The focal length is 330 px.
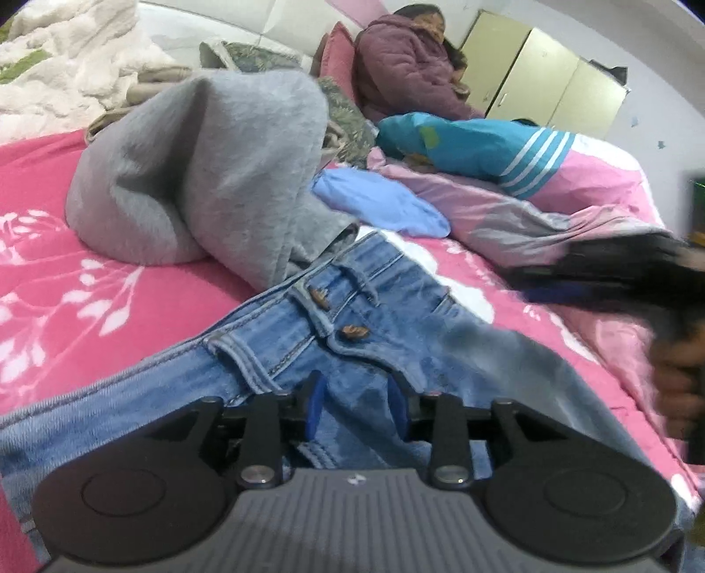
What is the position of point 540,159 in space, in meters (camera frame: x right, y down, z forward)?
(0.330, -0.254, 0.478)

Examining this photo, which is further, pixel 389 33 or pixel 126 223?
pixel 389 33

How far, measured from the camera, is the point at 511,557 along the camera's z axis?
0.037 m

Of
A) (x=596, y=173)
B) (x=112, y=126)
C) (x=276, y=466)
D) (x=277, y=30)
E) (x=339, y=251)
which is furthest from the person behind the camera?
(x=277, y=30)

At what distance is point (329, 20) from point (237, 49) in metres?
0.384

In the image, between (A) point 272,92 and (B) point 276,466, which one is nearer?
(B) point 276,466

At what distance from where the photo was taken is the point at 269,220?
17.6 cm

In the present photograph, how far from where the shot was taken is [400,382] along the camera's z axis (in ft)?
0.403

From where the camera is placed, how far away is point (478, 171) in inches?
21.61

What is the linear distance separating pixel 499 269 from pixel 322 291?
1.329 ft

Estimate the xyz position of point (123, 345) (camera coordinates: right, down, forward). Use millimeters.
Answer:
(-117, 21, 136)

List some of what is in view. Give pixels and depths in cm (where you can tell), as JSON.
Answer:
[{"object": "pink-grey quilt", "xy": [529, 212], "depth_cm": 46.3}, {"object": "teal striped jacket", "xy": [485, 146], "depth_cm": 51.0}, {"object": "maroon coat", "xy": [406, 66], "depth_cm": 72.3}, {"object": "pink flowered bedspread", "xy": [66, 282]}, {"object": "grey sweatshirt", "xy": [212, 176], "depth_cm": 16.6}, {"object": "white fluffy blanket", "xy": [66, 53]}]

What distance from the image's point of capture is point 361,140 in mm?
649

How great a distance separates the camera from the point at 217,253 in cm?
19.8

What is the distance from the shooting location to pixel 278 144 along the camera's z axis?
164 millimetres

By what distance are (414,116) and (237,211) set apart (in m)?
0.570

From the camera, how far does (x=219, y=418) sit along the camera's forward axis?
0.085 meters

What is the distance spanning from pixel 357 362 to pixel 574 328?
19.60 inches
